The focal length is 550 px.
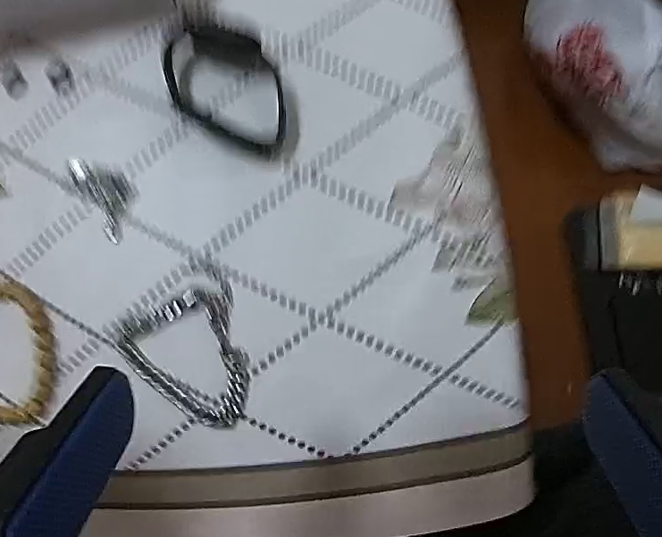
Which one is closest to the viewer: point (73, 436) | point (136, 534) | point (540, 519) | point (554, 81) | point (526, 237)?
point (73, 436)

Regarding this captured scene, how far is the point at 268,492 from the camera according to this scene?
0.794ft

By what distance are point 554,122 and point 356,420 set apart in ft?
2.063

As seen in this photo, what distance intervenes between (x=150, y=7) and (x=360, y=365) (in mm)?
218

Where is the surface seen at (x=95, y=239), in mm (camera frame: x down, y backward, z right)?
(-12, -253, -116)

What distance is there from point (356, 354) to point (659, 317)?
60.6 centimetres

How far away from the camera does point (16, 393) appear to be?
244mm

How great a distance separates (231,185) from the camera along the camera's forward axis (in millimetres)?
257

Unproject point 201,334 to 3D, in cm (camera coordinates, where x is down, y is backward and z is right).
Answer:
(3.1, -25.0, -6.0)

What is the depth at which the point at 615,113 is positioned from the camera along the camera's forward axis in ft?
1.929

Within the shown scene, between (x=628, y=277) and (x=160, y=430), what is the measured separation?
0.642 m

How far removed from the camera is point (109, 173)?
0.257 m

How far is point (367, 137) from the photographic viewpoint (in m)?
0.260

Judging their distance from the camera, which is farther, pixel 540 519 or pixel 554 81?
pixel 554 81

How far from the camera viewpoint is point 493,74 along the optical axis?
2.400ft

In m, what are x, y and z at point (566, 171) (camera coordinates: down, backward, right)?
(-0.132, -0.715, 0.330)

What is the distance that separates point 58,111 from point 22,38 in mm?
60

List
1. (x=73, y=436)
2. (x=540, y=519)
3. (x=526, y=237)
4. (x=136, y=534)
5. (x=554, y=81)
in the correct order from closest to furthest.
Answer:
(x=73, y=436) → (x=136, y=534) → (x=540, y=519) → (x=554, y=81) → (x=526, y=237)

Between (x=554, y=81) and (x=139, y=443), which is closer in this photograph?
(x=139, y=443)

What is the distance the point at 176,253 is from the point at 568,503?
240 millimetres

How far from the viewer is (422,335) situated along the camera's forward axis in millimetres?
251

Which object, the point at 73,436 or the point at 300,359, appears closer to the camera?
the point at 73,436

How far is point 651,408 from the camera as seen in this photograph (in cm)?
8.6
